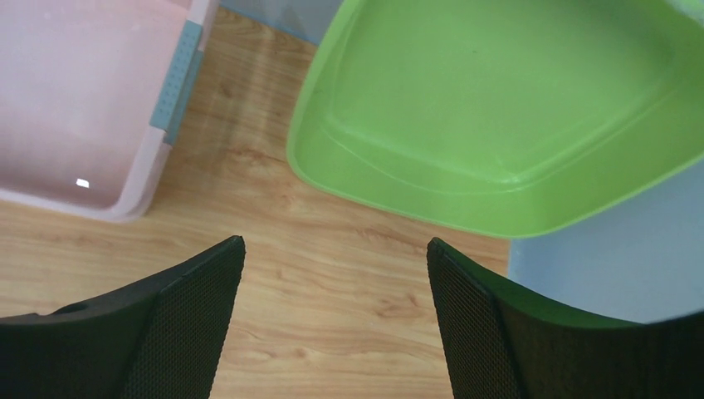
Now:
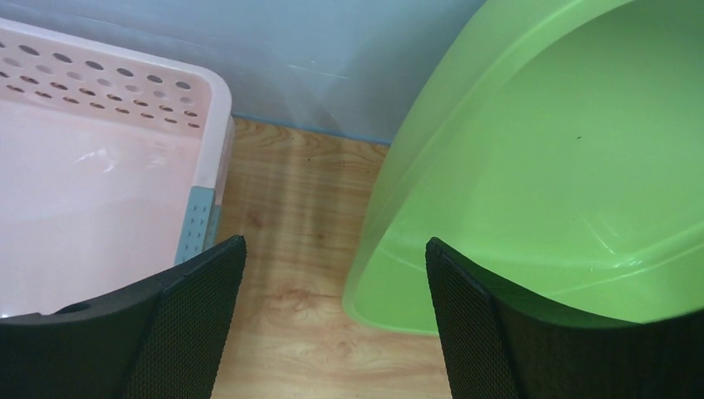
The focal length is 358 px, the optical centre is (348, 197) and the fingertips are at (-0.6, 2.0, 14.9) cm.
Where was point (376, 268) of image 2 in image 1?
[319, 144]
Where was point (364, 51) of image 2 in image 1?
out of view
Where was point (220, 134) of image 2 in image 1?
[205, 1]
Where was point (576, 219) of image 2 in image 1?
[476, 131]
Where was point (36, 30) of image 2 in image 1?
out of view
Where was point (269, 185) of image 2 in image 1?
[240, 66]
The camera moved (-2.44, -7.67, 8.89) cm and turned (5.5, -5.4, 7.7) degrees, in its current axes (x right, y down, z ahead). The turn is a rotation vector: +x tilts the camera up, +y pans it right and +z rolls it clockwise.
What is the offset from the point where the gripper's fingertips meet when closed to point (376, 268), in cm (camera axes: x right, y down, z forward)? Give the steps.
Same point in image 1: (319, 144)
Lens distortion: small
With the camera's turn undone = (319, 144) rotated by (-5.5, 5.4, -7.7) degrees = (348, 181)
Shift in y = 181 - 268 = -87 px
Pixels from centre = 181 - 197 = -16 px
Depth = (focal length · move down - pixels from centre · move ahead) / shift = (358 · (-7.67) - (-16) · 8.89) / (-87) = (-2745.86 - (-142.24)) / (-87) = -2603.62 / (-87) = 29.9 cm
Right of the camera = (x - centre x) · depth / focal length = (376 - 348) · 29.9 / 358 = 2.3 cm
Down from the camera = (y - centre y) · depth / focal length = (268 - 197) · 29.9 / 358 = 5.9 cm
From the fingertips = (right, down, depth) - fingertips = (2.3, 5.9, 29.9) - (-0.6, 2.0, 14.9) = (2.9, 3.9, 15.0) cm
Between the fingers? no
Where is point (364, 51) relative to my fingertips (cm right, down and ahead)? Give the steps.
Same point in image 1: out of view, so can't triangulate
Depth ≈ 22.4 cm
Right of the camera = (x - centre x) · depth / focal length = (364 - 348) · 22.4 / 358 = 1.0 cm
Down from the camera = (y - centre y) · depth / focal length = (51 - 197) · 22.4 / 358 = -9.1 cm
From the fingertips = (right, down, depth) - fingertips = (1.0, -9.1, 22.4) - (-0.6, 2.0, 14.9) = (1.6, -11.1, 7.5) cm
Between the fingers? no
